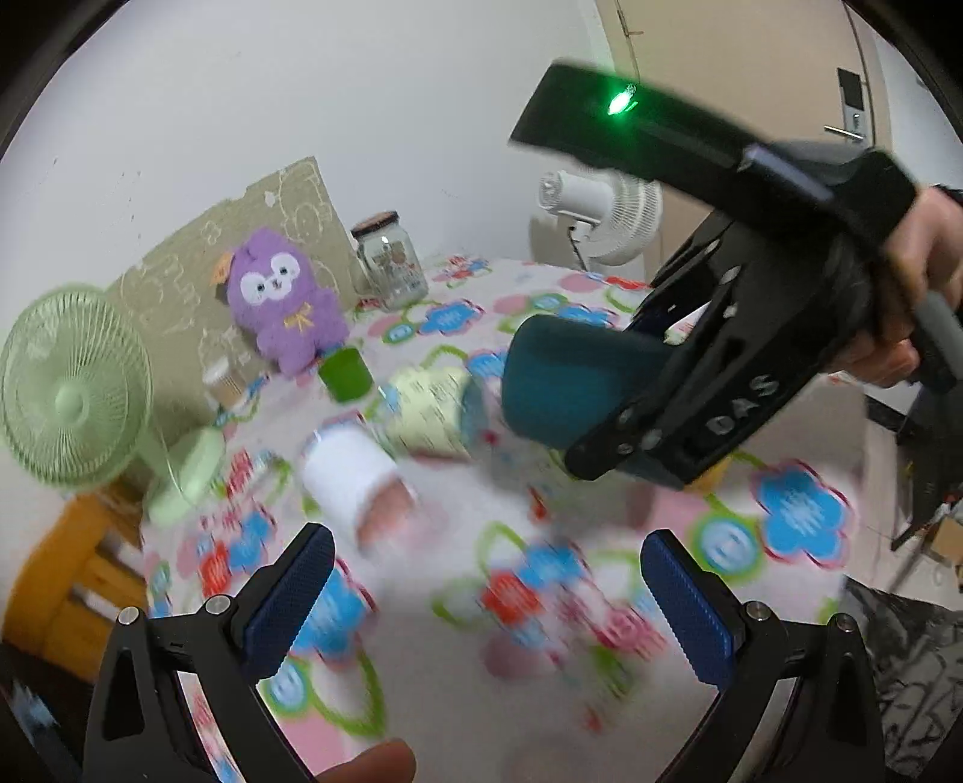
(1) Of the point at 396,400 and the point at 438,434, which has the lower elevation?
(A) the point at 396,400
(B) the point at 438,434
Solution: (B) the point at 438,434
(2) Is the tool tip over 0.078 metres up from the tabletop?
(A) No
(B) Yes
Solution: (B) Yes
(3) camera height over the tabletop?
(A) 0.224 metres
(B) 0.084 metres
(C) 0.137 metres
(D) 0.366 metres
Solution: (A) 0.224 metres
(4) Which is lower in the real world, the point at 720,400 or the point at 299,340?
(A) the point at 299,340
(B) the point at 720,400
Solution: (A) the point at 299,340
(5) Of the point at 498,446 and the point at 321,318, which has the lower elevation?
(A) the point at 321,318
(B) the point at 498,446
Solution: (B) the point at 498,446
